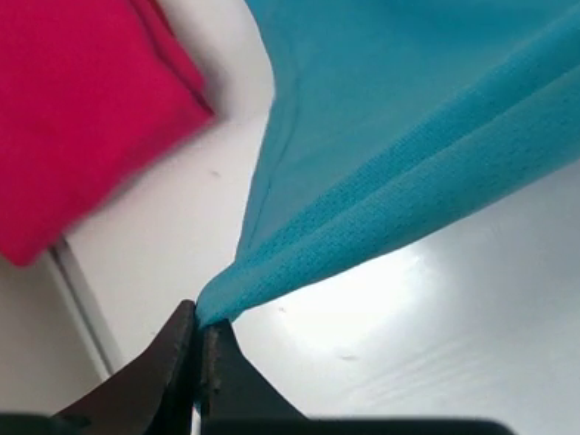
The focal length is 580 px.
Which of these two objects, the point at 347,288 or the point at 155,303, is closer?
the point at 347,288

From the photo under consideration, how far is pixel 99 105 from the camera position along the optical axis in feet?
1.37

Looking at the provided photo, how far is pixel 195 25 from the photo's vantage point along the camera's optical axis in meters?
0.45

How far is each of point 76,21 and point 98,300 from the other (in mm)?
227

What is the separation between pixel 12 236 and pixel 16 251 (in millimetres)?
14

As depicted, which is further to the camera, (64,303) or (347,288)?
(64,303)

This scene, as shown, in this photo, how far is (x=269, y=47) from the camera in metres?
0.41

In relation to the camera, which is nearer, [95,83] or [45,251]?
[95,83]

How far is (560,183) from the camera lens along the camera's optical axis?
367 millimetres

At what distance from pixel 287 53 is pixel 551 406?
0.28 m

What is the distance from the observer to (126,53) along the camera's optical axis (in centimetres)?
40.7

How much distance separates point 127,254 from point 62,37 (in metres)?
0.18

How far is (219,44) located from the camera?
0.44m

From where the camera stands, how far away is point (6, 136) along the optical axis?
1.456ft

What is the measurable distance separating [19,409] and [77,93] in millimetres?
252

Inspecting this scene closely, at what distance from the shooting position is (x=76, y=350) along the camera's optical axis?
503mm

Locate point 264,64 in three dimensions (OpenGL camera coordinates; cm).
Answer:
(-2.0, 11.3, -43.1)

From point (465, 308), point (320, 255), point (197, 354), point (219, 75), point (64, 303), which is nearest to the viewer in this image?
point (197, 354)

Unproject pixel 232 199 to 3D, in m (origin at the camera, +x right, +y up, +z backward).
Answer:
(-0.045, 0.014, -0.441)

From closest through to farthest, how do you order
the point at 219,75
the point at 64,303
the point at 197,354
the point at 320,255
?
the point at 197,354
the point at 320,255
the point at 219,75
the point at 64,303

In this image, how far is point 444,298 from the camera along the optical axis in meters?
0.39

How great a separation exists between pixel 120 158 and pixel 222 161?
0.08 meters

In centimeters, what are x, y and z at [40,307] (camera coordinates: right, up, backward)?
(-23.0, -8.2, -50.6)
